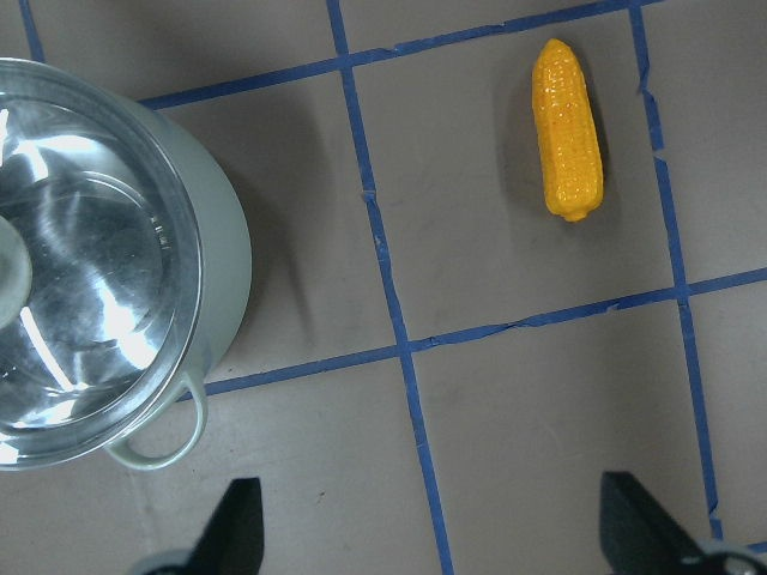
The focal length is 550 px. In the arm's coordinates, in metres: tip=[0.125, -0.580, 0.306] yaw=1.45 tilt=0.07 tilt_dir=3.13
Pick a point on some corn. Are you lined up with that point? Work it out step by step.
Corn: pixel (571, 162)
Going straight down, the gripper lands at: (405, 347)
Error right in the picture ≈ 0.125 m
Error up in the picture ≈ 0.143 m
Picture right, in the arm's axes = (cos(yaw), sin(yaw)) = (cos(1.45), sin(1.45)) = (0.121, 0.993)
Picture up, in the arm's axes = (-sin(yaw), cos(yaw)) = (-0.993, 0.121)
Move = error right × picture right + error up × picture up = 0.125 × (0.121, 0.993) + 0.143 × (-0.993, 0.121) = (-0.127, 0.141) m
New position = tip + move = (0.125, -0.580) + (-0.127, 0.141) = (-0.002, -0.439) m
Length of the move = √((-0.127)² + 0.141²) = 0.190 m
Lined up (within 0.02 m)? 0.190 ≥ 0.02, so no
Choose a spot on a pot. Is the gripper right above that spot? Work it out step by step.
Pot: pixel (126, 242)
Going straight down, the gripper lands at: (405, 347)
Error right in the picture ≈ -0.209 m
Error up in the picture ≈ 0.088 m
Picture right, in the arm's axes = (cos(yaw), sin(yaw)) = (cos(1.45), sin(1.45)) = (0.121, 0.993)
Picture up, in the arm's axes = (-sin(yaw), cos(yaw)) = (-0.993, 0.121)
Move = error right × picture right + error up × picture up = -0.209 × (0.121, 0.993) + 0.088 × (-0.993, 0.121) = (-0.113, -0.197) m
New position = tip + move = (0.125, -0.580) + (-0.113, -0.197) = (0.012, -0.777) m
Length of the move = √((-0.113)² + (-0.197)²) = 0.227 m
Lined up (within 0.02 m)? 0.227 ≥ 0.02, so no
